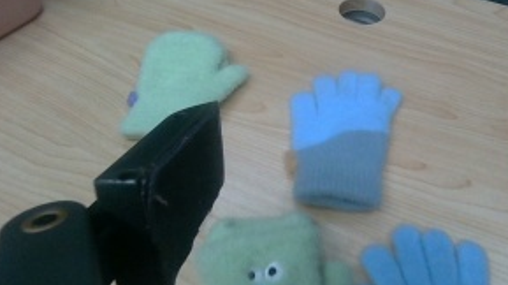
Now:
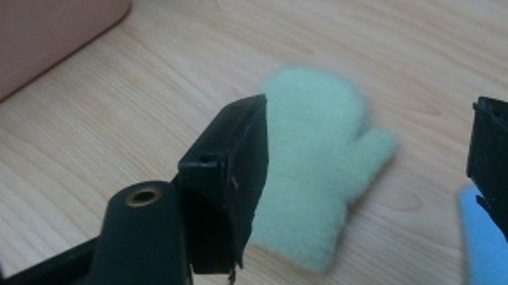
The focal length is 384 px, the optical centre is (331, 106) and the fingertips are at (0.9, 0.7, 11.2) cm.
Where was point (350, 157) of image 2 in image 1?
[212, 80]
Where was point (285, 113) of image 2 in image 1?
[166, 58]
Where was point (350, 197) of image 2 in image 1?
[211, 103]
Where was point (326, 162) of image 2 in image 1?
[194, 84]
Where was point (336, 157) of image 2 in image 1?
[202, 80]
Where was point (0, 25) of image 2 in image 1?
out of view
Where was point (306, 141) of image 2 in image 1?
[181, 73]
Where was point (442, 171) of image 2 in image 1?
[280, 88]
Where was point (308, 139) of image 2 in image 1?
[182, 72]
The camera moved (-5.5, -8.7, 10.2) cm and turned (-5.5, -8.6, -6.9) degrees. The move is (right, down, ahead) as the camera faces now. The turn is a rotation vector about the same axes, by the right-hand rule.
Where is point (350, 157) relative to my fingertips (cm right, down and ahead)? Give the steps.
Same point in image 1: (212, 80)
Lens distortion: small
Corrected for the turn = (212, 80) rotated by (5.5, 8.6, 6.9) degrees = (278, 34)
Parallax in y = 34 - 157 = -123 px
Pixels from centre = 34 - 106 = -72 px
Depth = (focal length * move down - pixels from centre * move ahead) / parallax = (384 * (-8.7) - (-72) * 10.2) / (-123) = (-3340.8 - (-734.4)) / (-123) = -2606.4 / (-123) = 21.2 cm
Right of the camera = (x - centre x) * depth / focal length = (350 - 331) * 21.2 / 384 = 1.0 cm
Down from the camera = (y - centre y) * depth / focal length = (157 - 106) * 21.2 / 384 = 2.8 cm
Offset = (right, down, depth) - fingertips = (1.0, 2.8, 21.2) - (0.9, 0.7, 11.2) = (0.1, 2.1, 10.0) cm
Would closing now pinch that exact spot? no
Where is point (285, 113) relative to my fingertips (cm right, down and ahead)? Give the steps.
Same point in image 1: (166, 58)
Lens distortion: small
Corrected for the turn = (166, 58) rotated by (5.5, 8.6, 6.9) degrees = (237, 8)
Parallax in y = 8 - 113 = -105 px
Pixels from centre = 8 - 106 = -98 px
Depth = (focal length * move down - pixels from centre * move ahead) / parallax = (384 * (-8.7) - (-98) * 10.2) / (-105) = (-3340.8 - (-999.6)) / (-105) = -2341.2 / (-105) = 22.3 cm
Right of the camera = (x - centre x) * depth / focal length = (285 - 331) * 22.3 / 384 = -2.7 cm
Down from the camera = (y - centre y) * depth / focal length = (113 - 106) * 22.3 / 384 = 0.4 cm
Offset = (right, down, depth) - fingertips = (-2.7, 0.4, 22.3) - (0.9, 0.7, 11.2) = (-3.6, -0.3, 11.1) cm
Would closing now pinch that exact spot? no
